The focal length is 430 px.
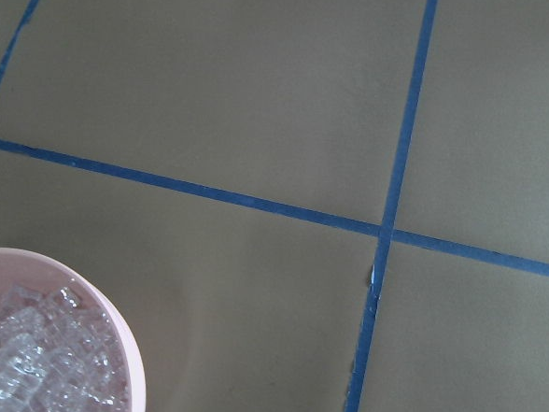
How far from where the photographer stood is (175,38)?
433mm

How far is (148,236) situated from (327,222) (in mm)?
156

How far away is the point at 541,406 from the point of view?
318mm

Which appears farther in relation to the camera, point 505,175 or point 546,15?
point 546,15

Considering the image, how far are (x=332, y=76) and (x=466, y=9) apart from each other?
0.15 m

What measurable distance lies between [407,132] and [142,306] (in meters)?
0.28

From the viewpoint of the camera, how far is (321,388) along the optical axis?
0.33m

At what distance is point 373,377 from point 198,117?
273 mm

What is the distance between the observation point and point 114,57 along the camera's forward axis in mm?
432

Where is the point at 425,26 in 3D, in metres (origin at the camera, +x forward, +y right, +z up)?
(0.412, 0.144, 0.171)

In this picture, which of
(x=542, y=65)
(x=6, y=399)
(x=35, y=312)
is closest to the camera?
(x=6, y=399)

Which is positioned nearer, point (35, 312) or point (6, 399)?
point (6, 399)

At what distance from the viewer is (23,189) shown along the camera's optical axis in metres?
0.40

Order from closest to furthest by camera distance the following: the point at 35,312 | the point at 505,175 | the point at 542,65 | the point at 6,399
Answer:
the point at 6,399 → the point at 35,312 → the point at 505,175 → the point at 542,65

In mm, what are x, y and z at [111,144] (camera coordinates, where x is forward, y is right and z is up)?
(406, -152, 58)

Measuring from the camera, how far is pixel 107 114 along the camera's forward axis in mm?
415

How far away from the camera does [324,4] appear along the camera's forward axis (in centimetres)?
42.9

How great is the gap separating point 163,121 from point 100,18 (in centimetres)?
14.2

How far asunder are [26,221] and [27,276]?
0.303 ft

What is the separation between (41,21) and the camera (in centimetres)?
45.3

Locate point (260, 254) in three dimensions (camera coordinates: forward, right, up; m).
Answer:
(0.366, -0.011, -0.041)

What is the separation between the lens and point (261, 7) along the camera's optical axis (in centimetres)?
43.4

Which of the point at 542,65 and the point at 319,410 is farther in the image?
the point at 542,65
